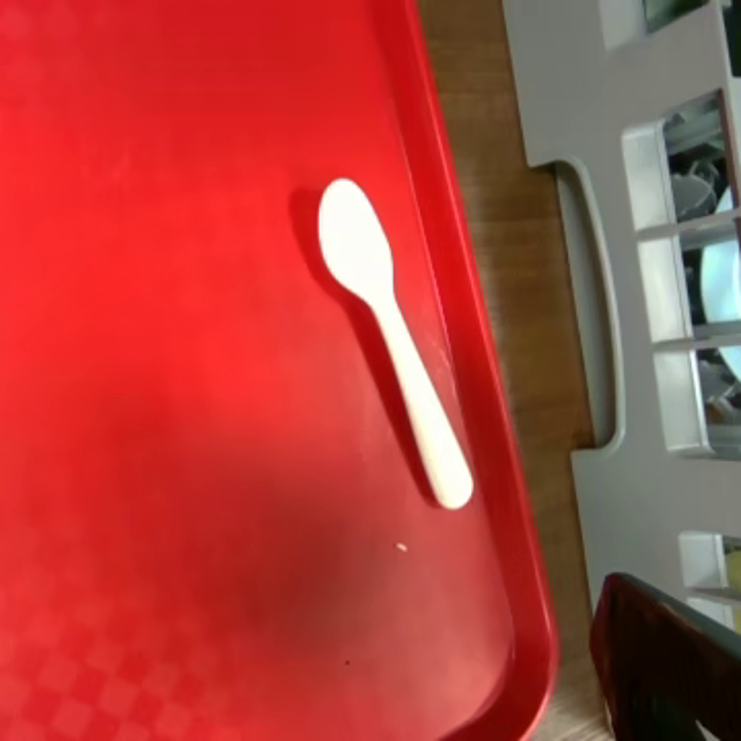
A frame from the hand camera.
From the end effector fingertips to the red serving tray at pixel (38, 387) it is 18 cm.
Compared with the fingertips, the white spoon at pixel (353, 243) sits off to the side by 4 cm to the right.
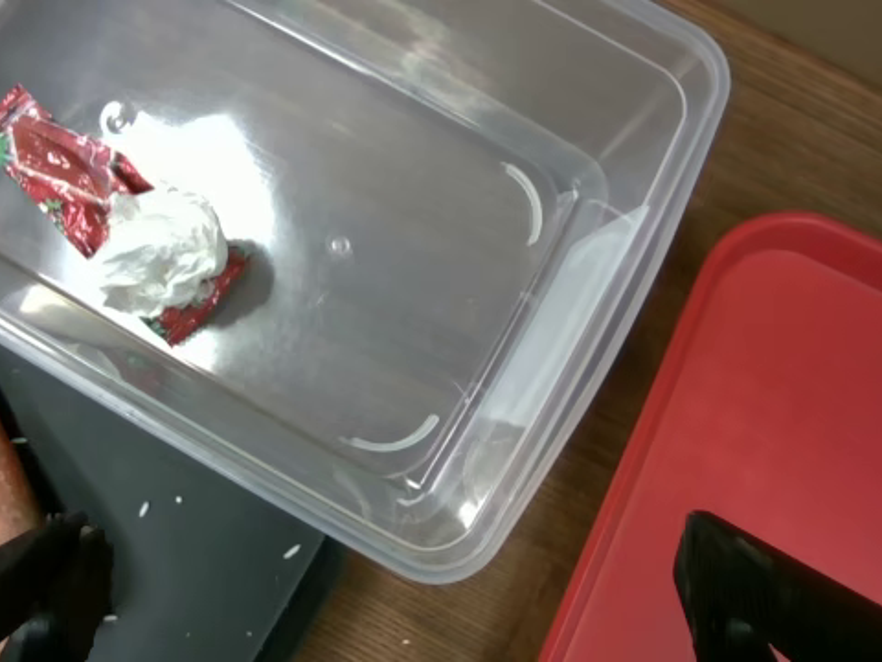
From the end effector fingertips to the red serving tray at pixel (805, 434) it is 26 cm.
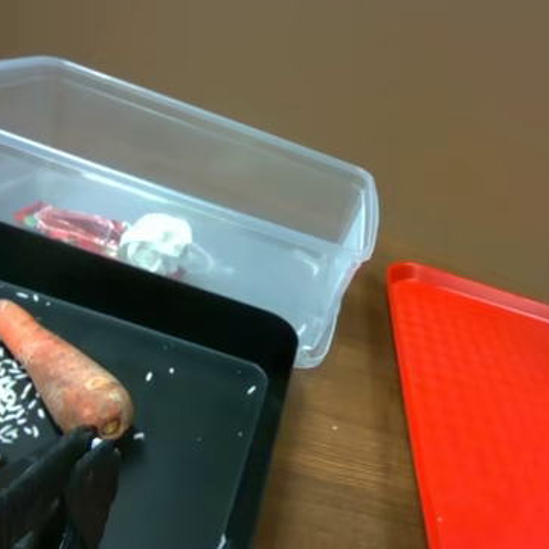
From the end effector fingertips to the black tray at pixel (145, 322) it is 29 cm.
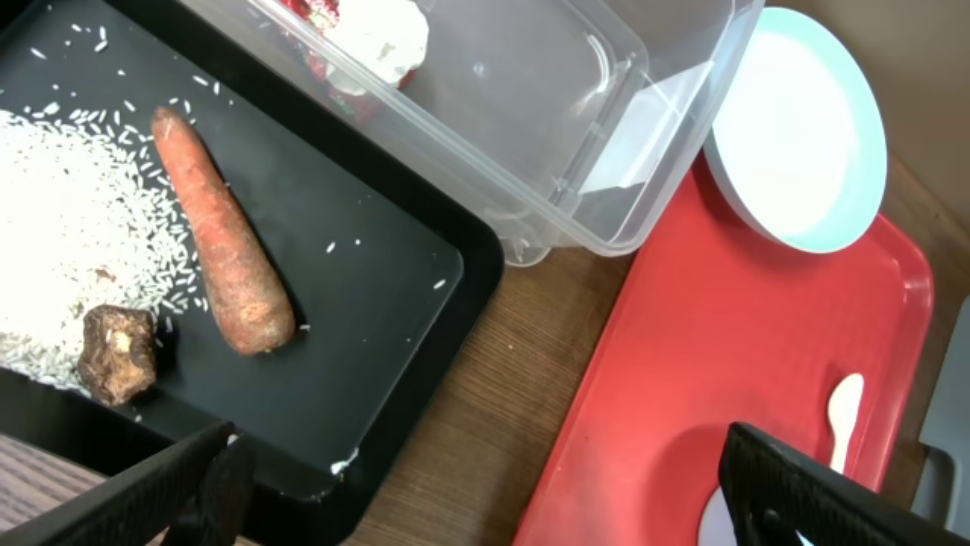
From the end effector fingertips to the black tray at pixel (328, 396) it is 20 cm.
